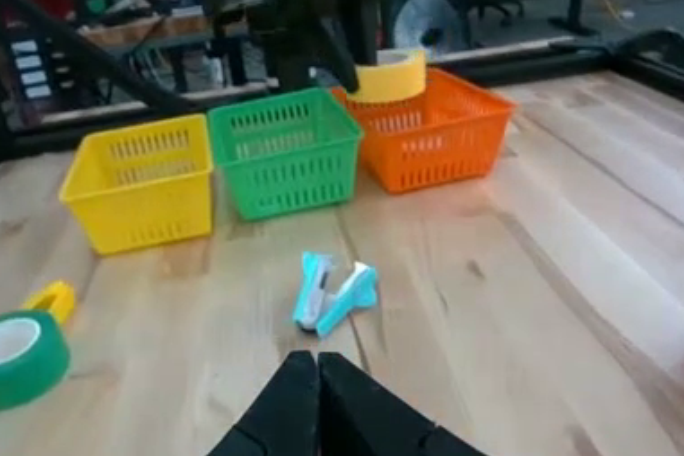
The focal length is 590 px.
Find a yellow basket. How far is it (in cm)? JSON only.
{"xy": [108, 196], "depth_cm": 41.0}
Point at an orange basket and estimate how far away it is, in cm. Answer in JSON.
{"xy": [431, 142], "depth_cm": 43.6}
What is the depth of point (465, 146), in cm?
44.4
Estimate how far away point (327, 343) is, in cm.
32.2
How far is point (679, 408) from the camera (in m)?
0.252
